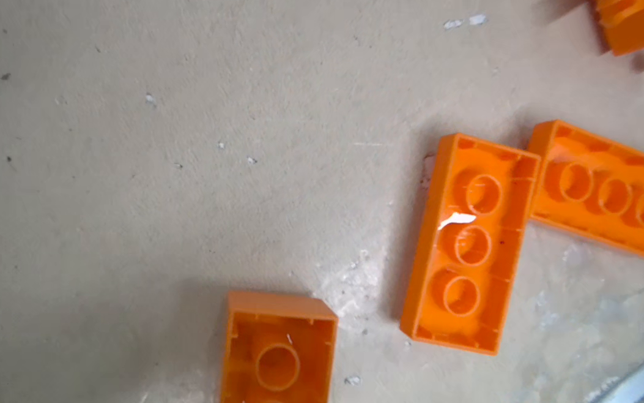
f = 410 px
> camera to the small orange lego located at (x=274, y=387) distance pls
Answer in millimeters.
117 mm.
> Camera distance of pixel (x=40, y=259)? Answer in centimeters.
11.8 cm.
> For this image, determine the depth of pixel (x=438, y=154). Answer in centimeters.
14.6 cm.
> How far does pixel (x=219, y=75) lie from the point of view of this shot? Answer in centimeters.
13.1 cm.
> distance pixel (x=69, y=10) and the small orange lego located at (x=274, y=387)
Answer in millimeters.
122 mm.
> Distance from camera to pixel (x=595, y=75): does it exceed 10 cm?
Yep.
